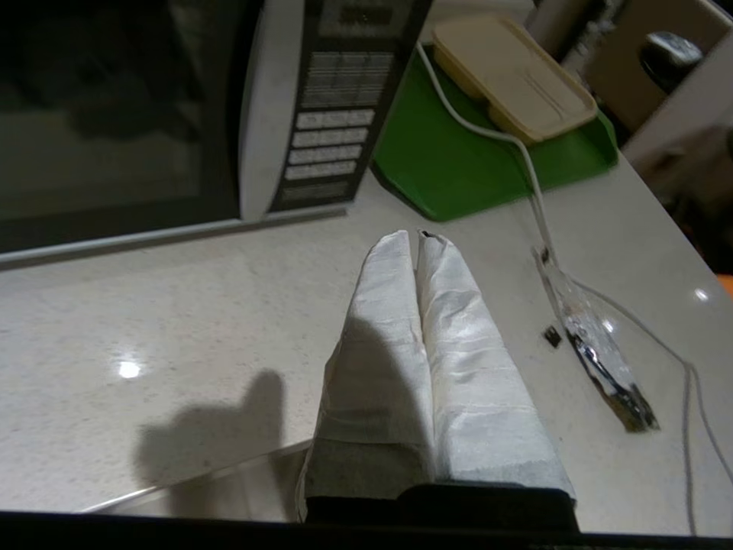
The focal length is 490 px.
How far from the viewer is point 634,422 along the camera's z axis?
18.78 inches

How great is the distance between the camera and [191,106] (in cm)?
32.4

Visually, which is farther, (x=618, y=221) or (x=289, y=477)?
(x=618, y=221)

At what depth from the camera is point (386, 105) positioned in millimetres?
388

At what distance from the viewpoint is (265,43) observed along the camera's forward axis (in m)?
0.29

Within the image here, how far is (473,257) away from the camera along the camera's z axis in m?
0.53

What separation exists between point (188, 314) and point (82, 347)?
85 millimetres

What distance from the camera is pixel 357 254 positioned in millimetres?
496

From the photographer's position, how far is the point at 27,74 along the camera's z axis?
10.59 inches

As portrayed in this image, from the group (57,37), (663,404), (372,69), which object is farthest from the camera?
(663,404)

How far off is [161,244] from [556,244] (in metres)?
0.42

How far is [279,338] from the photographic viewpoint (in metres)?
0.44

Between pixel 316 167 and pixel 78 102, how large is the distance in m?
0.18

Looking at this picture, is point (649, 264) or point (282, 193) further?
point (649, 264)

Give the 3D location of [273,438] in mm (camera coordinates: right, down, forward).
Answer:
(-75, 131, 393)

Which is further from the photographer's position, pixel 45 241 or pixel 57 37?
pixel 45 241

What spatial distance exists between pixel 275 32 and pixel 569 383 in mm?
408

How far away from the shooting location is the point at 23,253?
0.39 metres

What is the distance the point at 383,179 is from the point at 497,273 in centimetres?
16.5

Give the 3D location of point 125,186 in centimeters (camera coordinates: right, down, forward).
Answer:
(-18.2, -6.6, 36.9)

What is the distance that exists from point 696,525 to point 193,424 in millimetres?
460

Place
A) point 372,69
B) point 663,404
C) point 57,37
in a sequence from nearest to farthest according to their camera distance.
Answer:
1. point 57,37
2. point 372,69
3. point 663,404

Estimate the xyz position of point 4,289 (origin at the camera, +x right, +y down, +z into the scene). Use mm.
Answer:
(-300, 12, 401)
